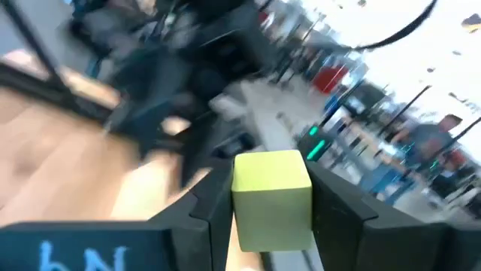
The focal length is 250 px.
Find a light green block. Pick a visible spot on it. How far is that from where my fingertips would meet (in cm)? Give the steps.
Where the fingertips would meet: pixel (263, 177), depth ≈ 10.9 cm
Light green block: pixel (271, 184), depth ≈ 8.9 cm
Forward = object depth − fingertip depth = 8.9 − 10.9 = -2.0 cm
Right of the fingertips ≈ 0.1 cm
Down from the fingertips ≈ -0.1 cm
Total distance = √(forward² + right² + down²) = √((-2.0)² + 0.1² + (-0.1)²) = 2.0 cm
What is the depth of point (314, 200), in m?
0.086
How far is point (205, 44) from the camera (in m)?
0.202
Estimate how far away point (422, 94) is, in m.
4.030
